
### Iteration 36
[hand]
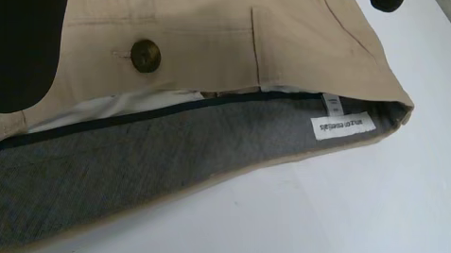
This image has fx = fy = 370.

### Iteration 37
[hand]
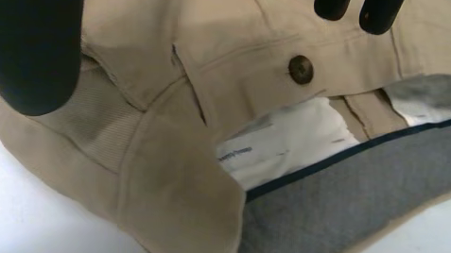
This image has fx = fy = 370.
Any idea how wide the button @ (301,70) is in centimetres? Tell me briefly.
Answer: roughly 1.7 centimetres
